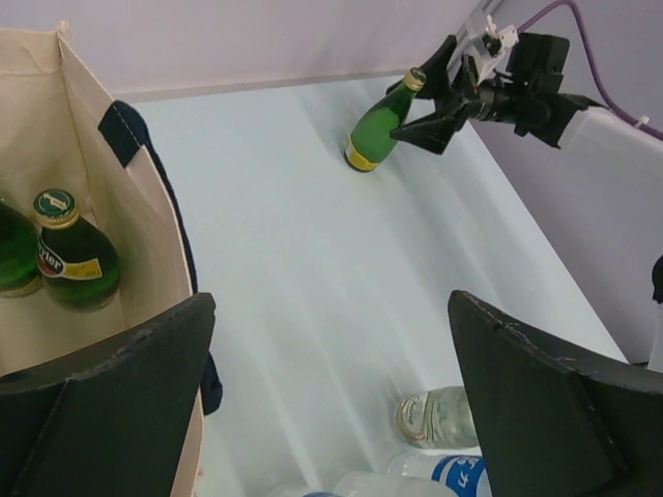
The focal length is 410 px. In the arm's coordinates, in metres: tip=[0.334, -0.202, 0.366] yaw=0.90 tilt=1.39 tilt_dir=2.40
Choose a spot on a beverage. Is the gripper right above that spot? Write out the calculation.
Beverage: pixel (433, 419)
Going straight down, the gripper lands at: (217, 410)
Gap right in the image ≈ 0.221 m
Gap up in the image ≈ -0.010 m
Image right, in the arm's axes = (cos(yaw), sin(yaw)) = (cos(0.90), sin(0.90)) = (0.622, 0.783)
Image up, in the arm's axes = (-sin(yaw), cos(yaw)) = (-0.783, 0.622)
Move = gap right · image right + gap up · image up = 0.221 · (0.622, 0.783) + (-0.010) · (-0.783, 0.622) = (0.145, 0.167) m
New position = tip + move = (0.334, -0.202) + (0.145, 0.167) = (0.479, -0.035) m
Distance to move = √(0.145² + 0.167²) = 0.221 m
Lined up (within 0.02 m)? 0.221 ≥ 0.02, so no
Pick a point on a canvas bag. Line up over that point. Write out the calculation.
Canvas bag: pixel (60, 119)
Going straight down, the gripper lands at: (217, 410)
Gap right in the image ≈ -0.171 m
Gap up in the image ≈ 0.193 m
Image right, in the arm's axes = (cos(yaw), sin(yaw)) = (cos(0.90), sin(0.90)) = (0.622, 0.783)
Image up, in the arm's axes = (-sin(yaw), cos(yaw)) = (-0.783, 0.622)
Move = gap right · image right + gap up · image up = -0.171 · (0.622, 0.783) + 0.193 · (-0.783, 0.622) = (-0.257, -0.014) m
New position = tip + move = (0.334, -0.202) + (-0.257, -0.014) = (0.077, -0.216) m
Distance to move = √((-0.257)² + (-0.014)²) = 0.257 m
Lined up already (within 0.02 m)? 0.257 ≥ 0.02, so no
